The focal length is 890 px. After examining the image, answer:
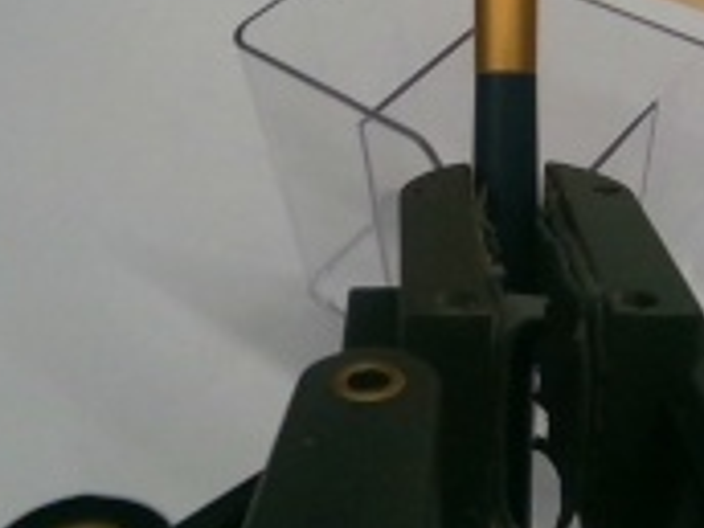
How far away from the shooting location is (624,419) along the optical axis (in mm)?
75

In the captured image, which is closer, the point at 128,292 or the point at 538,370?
the point at 538,370

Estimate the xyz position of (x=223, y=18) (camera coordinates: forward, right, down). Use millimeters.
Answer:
(388, -56, -108)

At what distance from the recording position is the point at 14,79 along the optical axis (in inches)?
14.91

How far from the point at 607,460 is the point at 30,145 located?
318 mm

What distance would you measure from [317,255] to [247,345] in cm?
3.9

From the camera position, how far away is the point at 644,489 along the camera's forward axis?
7.7 cm

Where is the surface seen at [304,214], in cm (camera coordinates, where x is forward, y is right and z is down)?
(24.9, -1.2, -1.4)

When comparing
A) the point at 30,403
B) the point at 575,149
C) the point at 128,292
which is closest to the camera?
the point at 575,149

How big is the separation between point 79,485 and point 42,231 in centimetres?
10.2

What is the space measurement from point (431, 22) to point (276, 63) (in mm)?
59

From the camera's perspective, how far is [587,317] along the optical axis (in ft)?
0.25

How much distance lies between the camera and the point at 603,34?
0.20 meters

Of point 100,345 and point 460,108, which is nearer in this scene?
point 460,108

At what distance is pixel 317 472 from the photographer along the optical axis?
62mm

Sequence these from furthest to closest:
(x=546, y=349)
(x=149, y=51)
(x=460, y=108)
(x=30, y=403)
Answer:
(x=149, y=51) > (x=30, y=403) > (x=460, y=108) > (x=546, y=349)

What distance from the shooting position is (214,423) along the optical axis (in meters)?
0.27

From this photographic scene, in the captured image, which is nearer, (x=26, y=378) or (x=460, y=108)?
(x=460, y=108)

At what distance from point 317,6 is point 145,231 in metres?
0.12

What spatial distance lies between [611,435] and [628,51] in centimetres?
15.0

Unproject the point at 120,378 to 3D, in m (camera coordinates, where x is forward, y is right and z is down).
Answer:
(0.279, -0.069, 0.034)

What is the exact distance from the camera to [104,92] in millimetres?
366

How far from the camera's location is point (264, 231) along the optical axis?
0.31 meters
